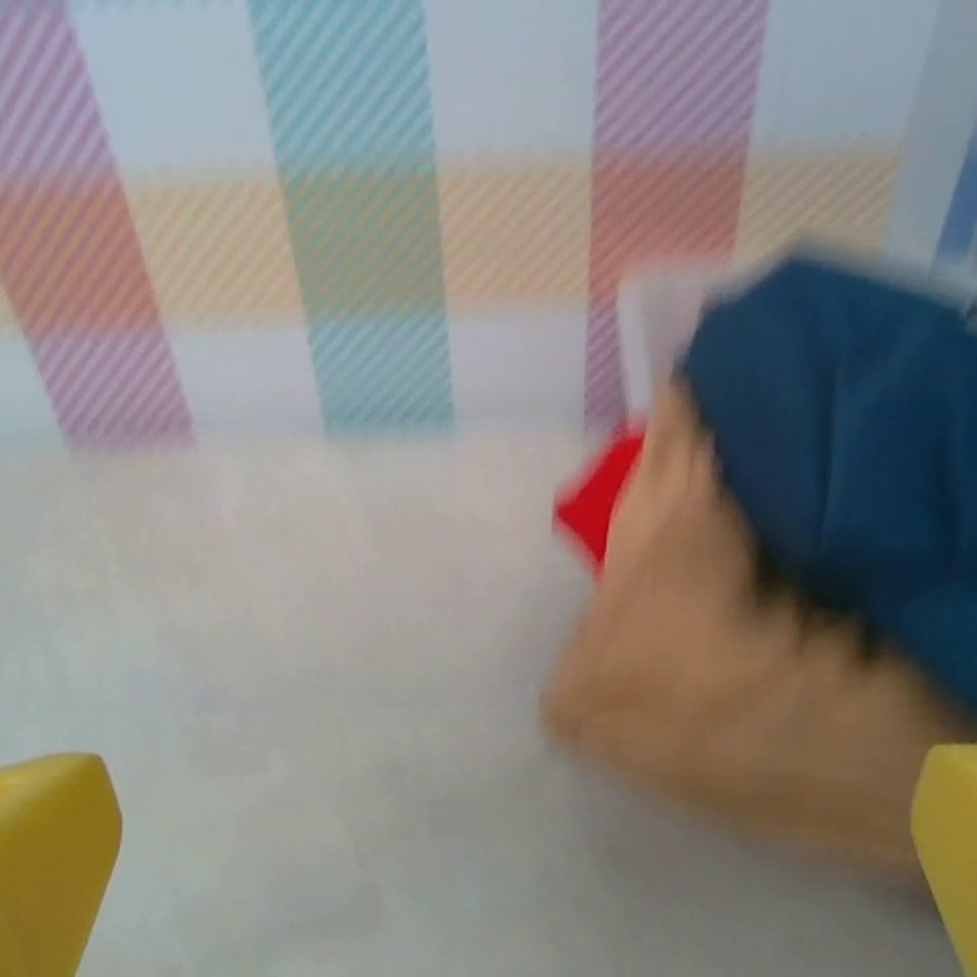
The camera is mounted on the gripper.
Input: Tell me the sideways offset of the navy cloth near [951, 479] relative to the end effector. Give it in m. Positive means right.
Output: +0.127
